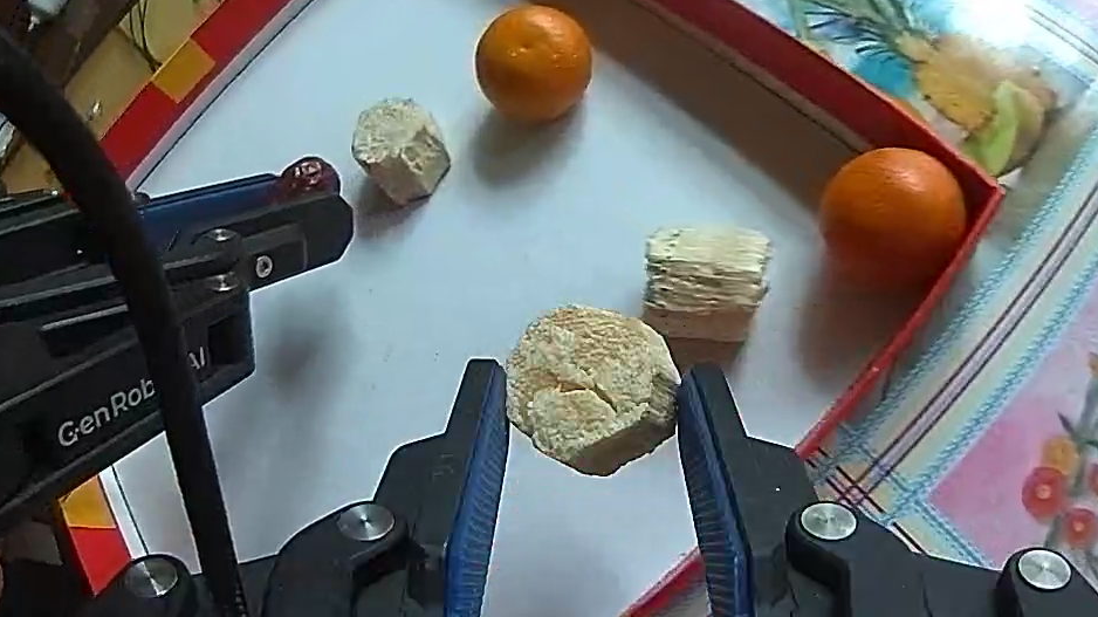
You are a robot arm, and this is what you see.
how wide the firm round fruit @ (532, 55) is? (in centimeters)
3 centimeters
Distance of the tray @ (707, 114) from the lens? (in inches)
8 inches
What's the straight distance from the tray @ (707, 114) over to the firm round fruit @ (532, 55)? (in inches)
2 inches
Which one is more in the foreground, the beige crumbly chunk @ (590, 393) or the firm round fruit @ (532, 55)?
the beige crumbly chunk
